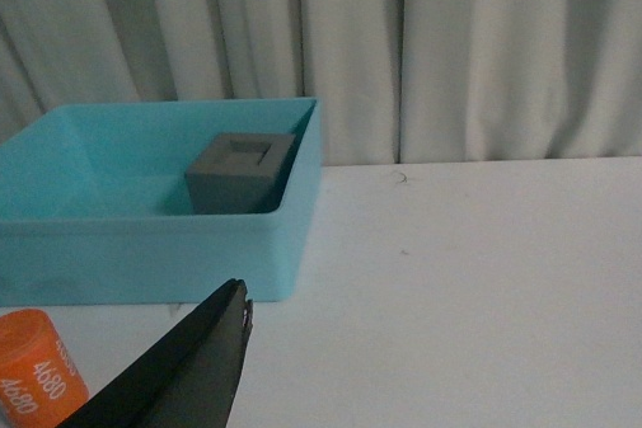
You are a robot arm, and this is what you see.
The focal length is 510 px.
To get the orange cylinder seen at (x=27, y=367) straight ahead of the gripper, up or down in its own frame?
down

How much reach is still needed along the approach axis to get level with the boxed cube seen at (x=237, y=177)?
13.3 inches

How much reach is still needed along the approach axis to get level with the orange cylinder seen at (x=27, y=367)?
5.4 inches

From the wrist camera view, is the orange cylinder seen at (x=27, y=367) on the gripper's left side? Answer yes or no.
yes

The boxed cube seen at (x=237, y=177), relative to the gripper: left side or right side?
left

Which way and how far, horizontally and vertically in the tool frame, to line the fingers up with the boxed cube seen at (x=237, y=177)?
6.1 inches left, then 7.0 inches down

